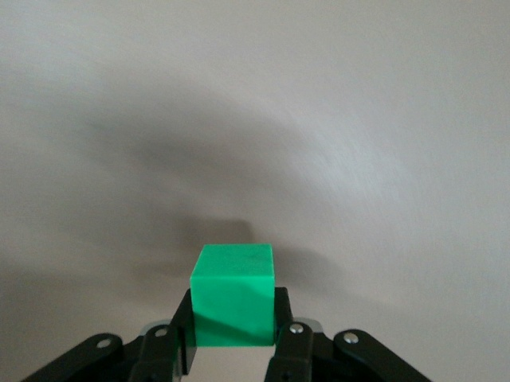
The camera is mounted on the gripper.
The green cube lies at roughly 12.9 centimetres from the camera.
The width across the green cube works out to 3.4 centimetres.
